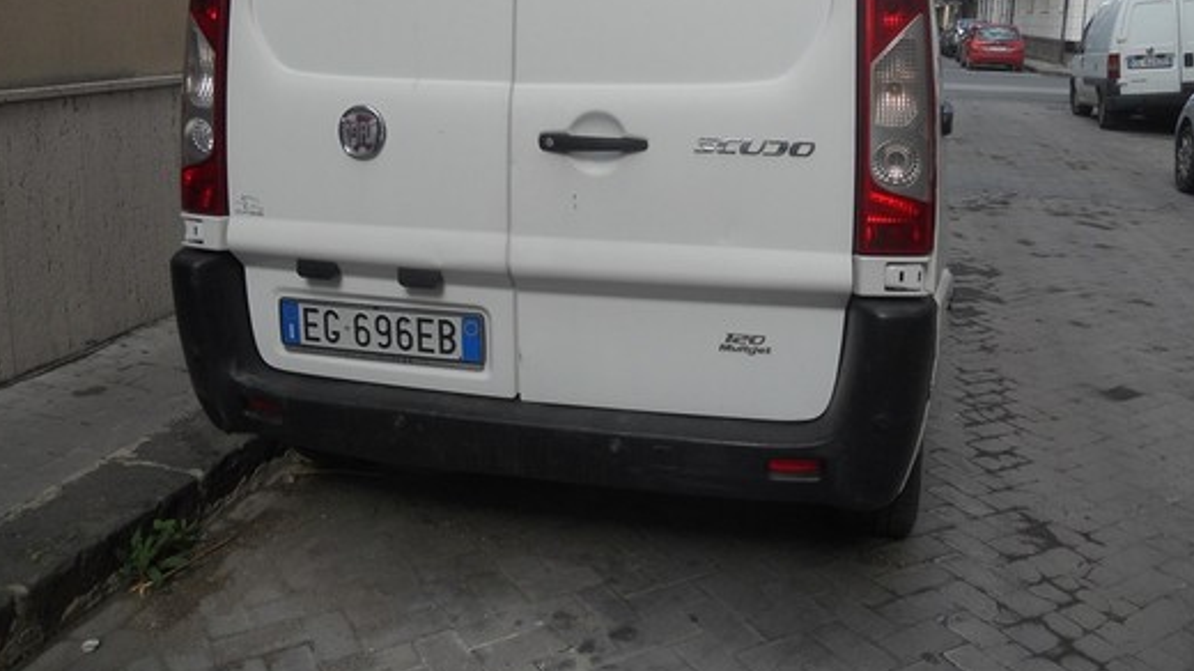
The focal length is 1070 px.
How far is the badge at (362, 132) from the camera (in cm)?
243.6
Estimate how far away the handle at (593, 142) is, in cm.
227.0
